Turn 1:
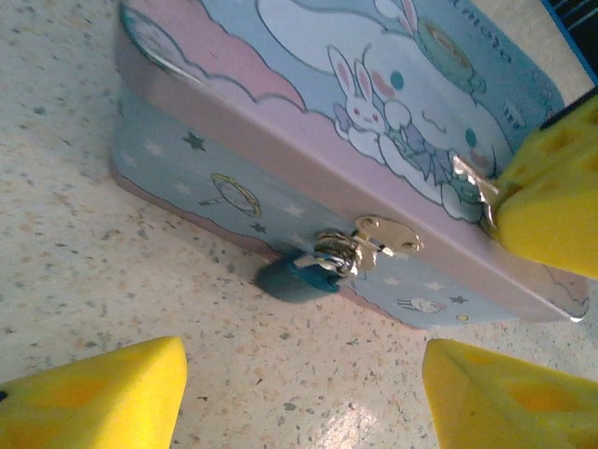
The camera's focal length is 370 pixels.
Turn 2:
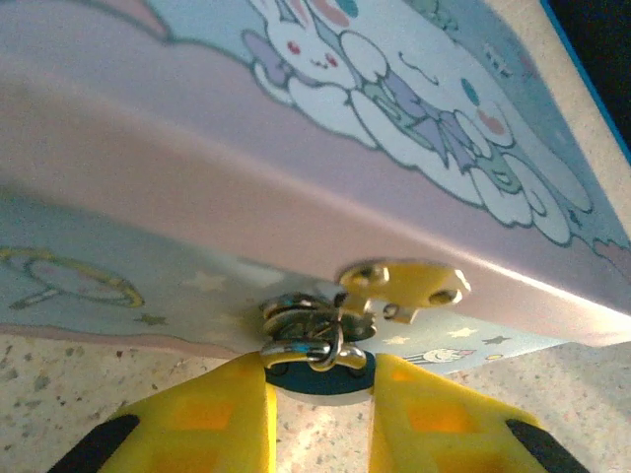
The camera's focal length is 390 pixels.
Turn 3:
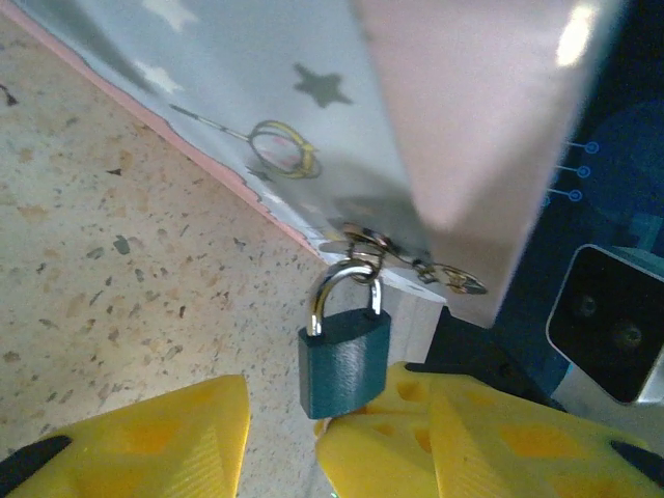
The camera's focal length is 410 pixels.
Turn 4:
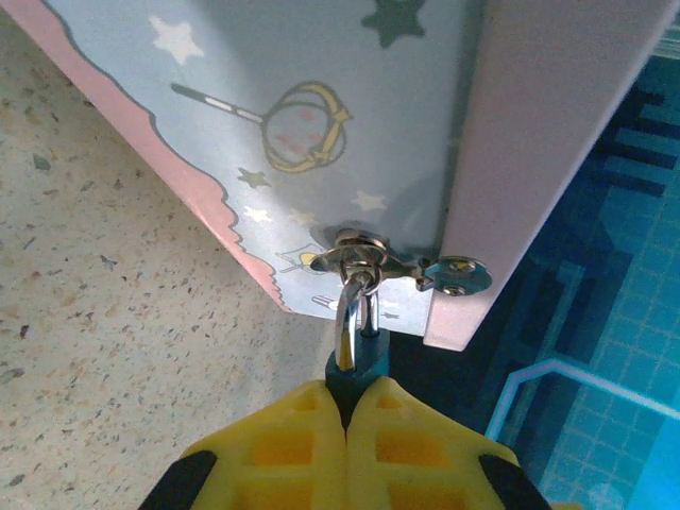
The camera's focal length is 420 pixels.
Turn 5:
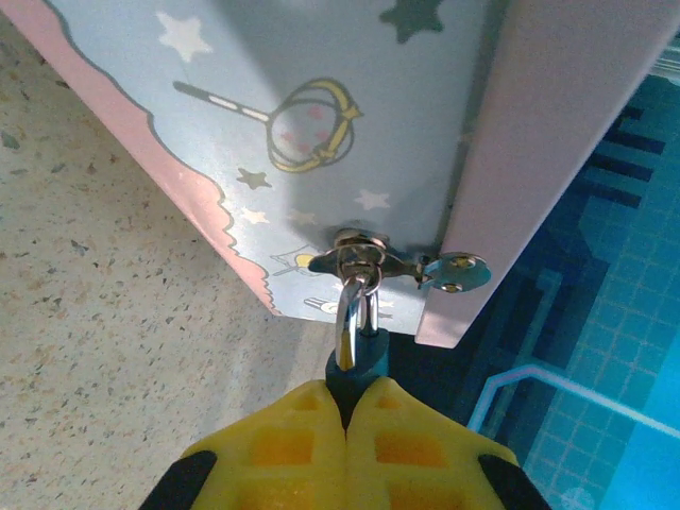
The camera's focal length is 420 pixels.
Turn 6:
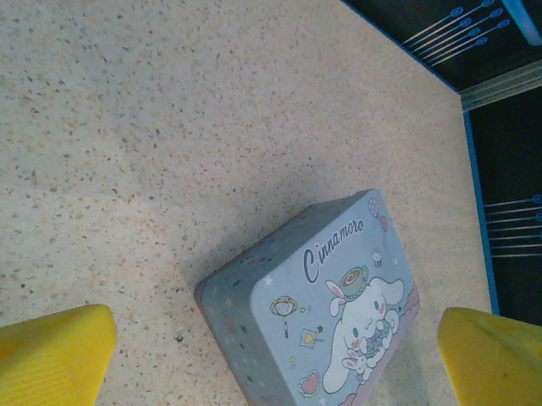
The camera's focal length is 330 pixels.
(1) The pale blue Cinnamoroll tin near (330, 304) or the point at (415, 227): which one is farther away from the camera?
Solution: The point at (415, 227)
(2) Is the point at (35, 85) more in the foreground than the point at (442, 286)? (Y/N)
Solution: Y
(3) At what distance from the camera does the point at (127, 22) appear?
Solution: 25.2 cm
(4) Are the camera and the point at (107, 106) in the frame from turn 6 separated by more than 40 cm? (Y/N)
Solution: N
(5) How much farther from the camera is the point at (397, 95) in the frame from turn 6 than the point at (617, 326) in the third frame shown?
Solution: 40.1 cm
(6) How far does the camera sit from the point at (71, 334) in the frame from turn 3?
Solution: 8.2 cm
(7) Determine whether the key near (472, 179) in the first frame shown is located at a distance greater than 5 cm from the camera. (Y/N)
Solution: Y
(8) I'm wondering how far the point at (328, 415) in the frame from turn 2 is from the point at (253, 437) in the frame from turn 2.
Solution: 8.9 cm
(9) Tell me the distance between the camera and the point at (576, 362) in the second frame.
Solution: 26.1 cm
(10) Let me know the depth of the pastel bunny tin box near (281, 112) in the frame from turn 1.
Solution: 8.7 cm
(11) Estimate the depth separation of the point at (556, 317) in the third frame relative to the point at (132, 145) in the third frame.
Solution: 7.1 cm
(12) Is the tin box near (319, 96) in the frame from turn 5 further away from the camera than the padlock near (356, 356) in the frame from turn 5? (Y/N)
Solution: N
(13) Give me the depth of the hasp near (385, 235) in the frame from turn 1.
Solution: 10.6 cm
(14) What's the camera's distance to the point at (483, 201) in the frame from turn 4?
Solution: 6.1 cm
